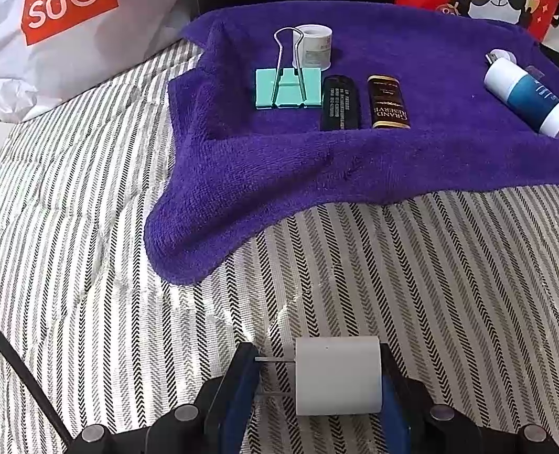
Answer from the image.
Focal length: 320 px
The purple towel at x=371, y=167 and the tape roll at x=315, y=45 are 12 centimeters apart.
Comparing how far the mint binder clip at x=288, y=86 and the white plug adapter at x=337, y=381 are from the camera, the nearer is the white plug adapter.
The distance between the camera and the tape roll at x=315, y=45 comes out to 21 centimeters.
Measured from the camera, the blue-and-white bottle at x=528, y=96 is 18 centimeters away.
